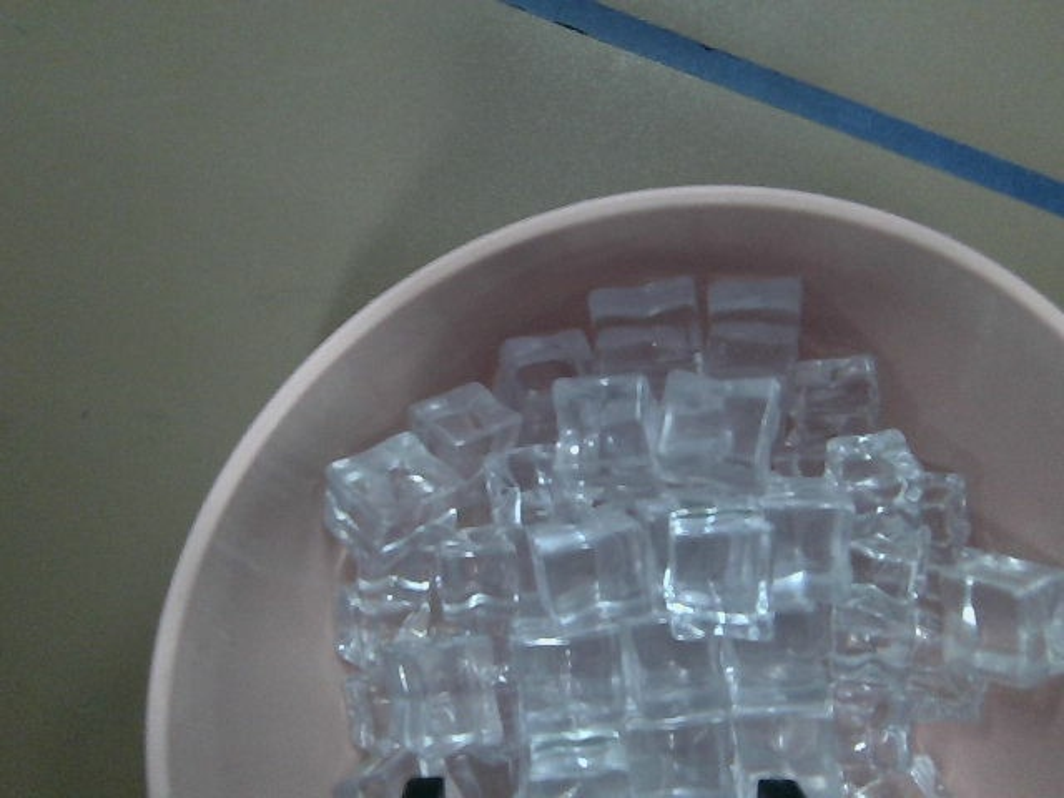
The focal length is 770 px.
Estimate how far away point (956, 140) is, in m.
0.237
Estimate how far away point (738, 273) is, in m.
0.169
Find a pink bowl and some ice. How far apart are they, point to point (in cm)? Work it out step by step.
Pink bowl: at (245, 707), depth ≈ 16.0 cm
Ice: at (1003, 602), depth ≈ 17.9 cm
Offset in the image plane ≈ 17.1 cm
Depth offset = 17.9 − 16.0 = 1.9 cm
Total distance = √(offset in the image plane² + depth offset²) = √(17.1² + 1.9²) = 17.2 cm
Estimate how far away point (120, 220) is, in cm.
22.5
